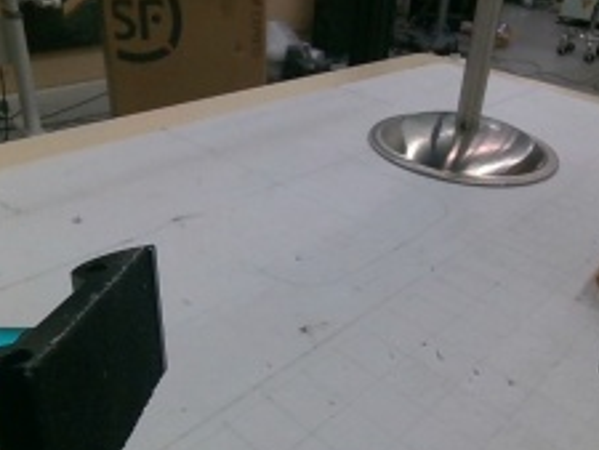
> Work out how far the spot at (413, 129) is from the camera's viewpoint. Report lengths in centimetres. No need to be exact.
47 centimetres
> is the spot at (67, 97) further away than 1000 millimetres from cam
Yes
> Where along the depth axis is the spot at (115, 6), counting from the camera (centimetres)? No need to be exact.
175 centimetres
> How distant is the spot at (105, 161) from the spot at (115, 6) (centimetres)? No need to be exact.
154 centimetres
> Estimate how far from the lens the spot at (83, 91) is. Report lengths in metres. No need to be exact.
2.48 metres
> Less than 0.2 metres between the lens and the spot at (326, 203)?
No
